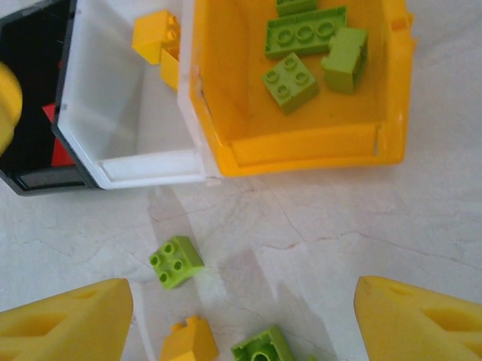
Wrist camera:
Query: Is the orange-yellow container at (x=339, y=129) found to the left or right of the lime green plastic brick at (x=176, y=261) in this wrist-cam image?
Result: right
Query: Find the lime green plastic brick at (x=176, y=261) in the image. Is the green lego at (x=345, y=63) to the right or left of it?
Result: right
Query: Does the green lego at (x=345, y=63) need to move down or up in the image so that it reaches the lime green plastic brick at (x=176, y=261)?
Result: down
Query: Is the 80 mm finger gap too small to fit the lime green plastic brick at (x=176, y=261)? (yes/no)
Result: no
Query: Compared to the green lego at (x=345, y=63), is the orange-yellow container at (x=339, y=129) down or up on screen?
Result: down
